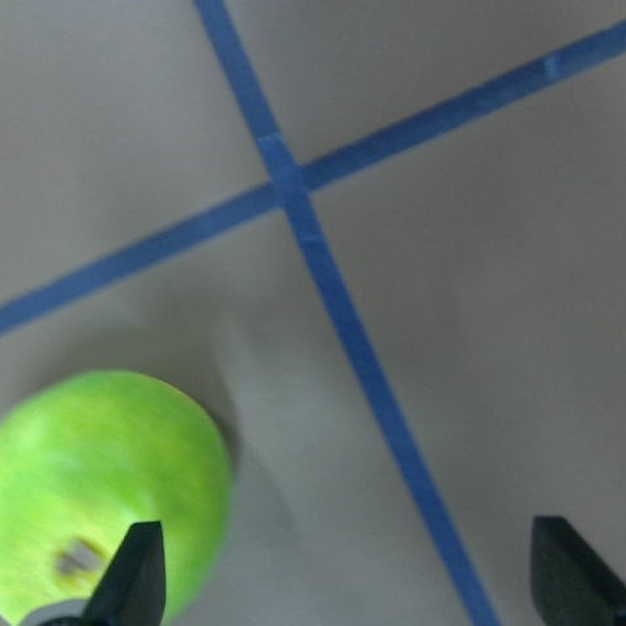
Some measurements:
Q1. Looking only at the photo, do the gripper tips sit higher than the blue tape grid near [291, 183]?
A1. No.

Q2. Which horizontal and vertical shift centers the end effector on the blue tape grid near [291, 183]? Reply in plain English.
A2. 1 centimeter to the left and 10 centimeters up to line up with the blue tape grid near [291, 183].

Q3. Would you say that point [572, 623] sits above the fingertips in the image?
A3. No.

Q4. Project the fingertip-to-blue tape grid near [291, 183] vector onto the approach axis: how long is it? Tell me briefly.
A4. Looks like 7 centimeters.

